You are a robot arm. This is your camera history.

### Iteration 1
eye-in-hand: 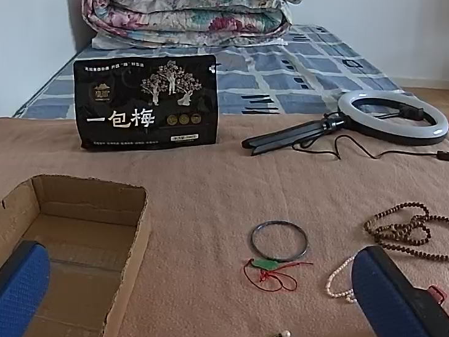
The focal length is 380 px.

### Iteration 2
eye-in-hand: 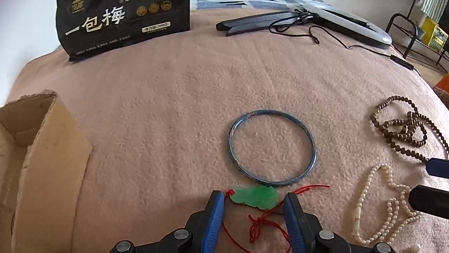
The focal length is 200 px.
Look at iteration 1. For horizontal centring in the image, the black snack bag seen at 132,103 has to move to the right.
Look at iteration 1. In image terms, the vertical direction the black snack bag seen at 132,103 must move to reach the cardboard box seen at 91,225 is down.
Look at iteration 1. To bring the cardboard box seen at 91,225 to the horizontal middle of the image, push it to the right.
